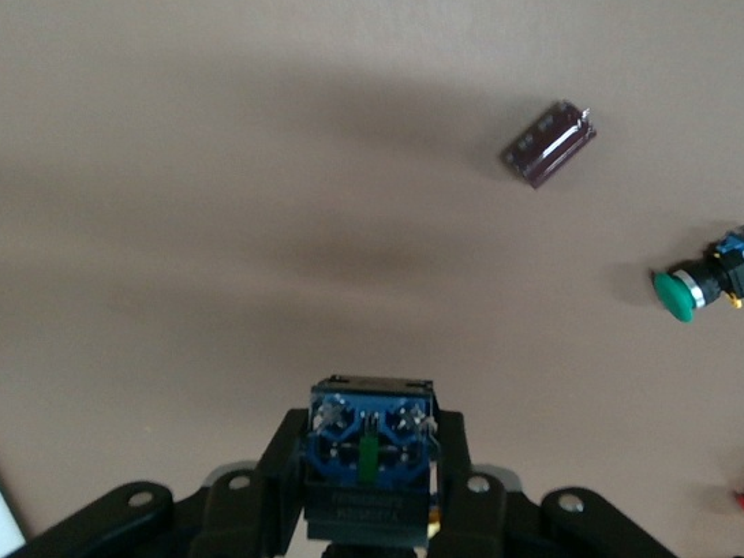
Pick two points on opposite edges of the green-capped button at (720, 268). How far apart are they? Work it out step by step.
True size ≈ 4.5 cm
Edges: (708, 246), (739, 305)
Apparent size = √((739 - 708)² + (305 - 246)²) = 67 px
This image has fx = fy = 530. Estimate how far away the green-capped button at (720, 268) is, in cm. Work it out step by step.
Depth = focal length · true size / apparent size = 530 · 4.5 / 67 = 35.6 cm
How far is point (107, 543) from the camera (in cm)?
9.9
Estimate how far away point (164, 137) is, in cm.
34.5
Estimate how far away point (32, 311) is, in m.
0.390
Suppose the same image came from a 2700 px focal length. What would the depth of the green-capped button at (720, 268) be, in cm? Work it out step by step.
Depth = focal length · true size / apparent size = 2700 · 4.5 / 67 = 181.3 cm
